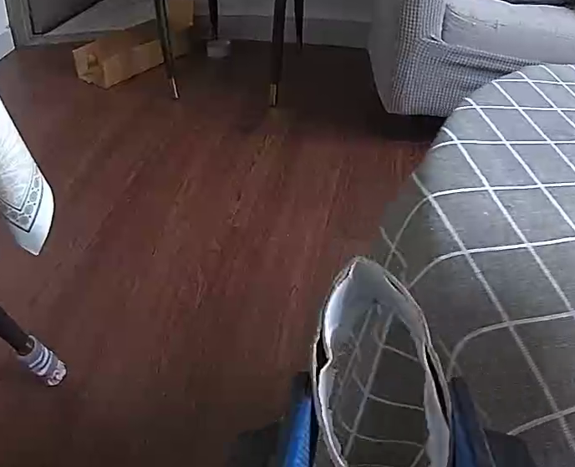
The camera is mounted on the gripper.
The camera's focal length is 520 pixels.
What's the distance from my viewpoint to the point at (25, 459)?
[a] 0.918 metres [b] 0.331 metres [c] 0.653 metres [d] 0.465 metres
c

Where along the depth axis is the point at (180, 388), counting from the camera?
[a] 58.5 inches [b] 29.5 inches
b

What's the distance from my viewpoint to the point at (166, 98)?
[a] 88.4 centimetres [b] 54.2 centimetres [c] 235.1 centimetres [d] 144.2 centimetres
d

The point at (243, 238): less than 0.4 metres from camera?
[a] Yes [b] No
b

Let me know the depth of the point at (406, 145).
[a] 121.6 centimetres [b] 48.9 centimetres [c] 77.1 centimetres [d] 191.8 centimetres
a

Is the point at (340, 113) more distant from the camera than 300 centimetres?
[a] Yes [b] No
b

